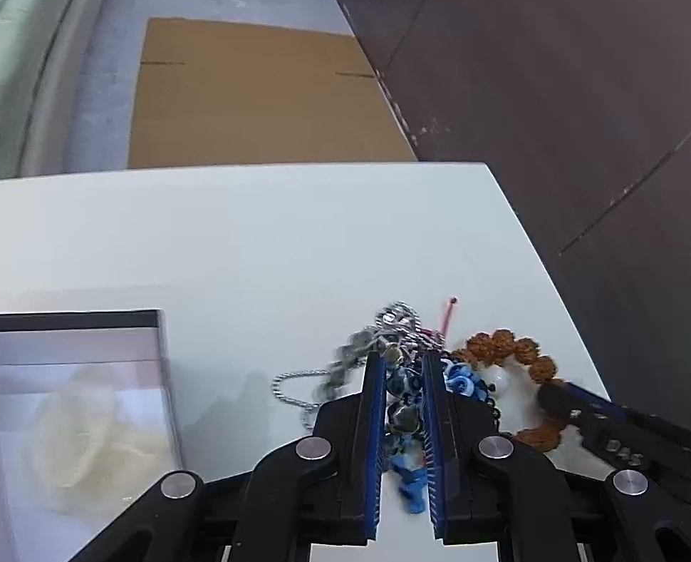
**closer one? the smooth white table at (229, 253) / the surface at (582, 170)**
the smooth white table at (229, 253)

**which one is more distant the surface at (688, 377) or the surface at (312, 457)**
the surface at (688, 377)

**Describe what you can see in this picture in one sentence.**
My black gripper fingers are over a tangle of beaded jewellery on a white table, with an open container at the left and a flat brown sheet that looks like cardboard beyond the table.

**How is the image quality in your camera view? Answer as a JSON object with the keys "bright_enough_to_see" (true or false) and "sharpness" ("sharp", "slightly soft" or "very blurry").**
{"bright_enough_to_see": true, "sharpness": "slightly soft"}

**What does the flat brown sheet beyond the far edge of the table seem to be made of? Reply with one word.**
Cardboard

